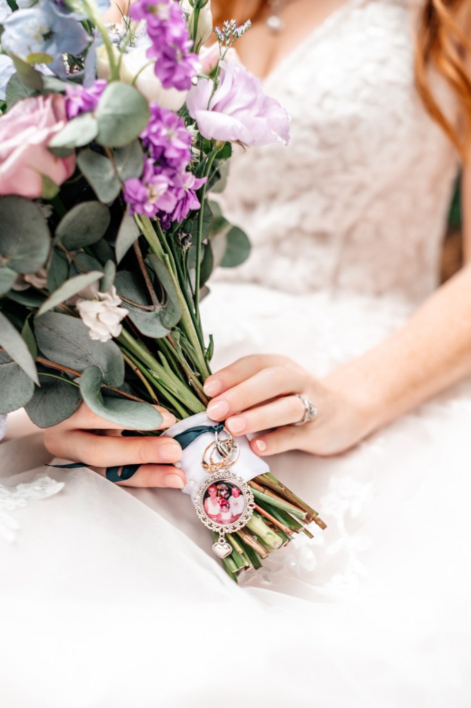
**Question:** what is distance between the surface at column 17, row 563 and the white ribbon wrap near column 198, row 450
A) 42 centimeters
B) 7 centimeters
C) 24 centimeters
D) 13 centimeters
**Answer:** D

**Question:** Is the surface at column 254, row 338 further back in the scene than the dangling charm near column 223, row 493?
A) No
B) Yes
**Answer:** B

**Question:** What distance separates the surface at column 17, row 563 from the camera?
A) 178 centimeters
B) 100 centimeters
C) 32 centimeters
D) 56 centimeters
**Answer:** D

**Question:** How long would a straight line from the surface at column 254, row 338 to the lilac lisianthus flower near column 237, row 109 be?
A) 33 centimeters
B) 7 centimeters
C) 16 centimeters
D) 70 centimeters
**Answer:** A

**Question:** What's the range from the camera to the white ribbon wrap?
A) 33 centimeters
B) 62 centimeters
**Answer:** B

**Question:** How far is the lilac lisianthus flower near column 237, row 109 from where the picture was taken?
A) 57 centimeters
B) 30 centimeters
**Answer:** A

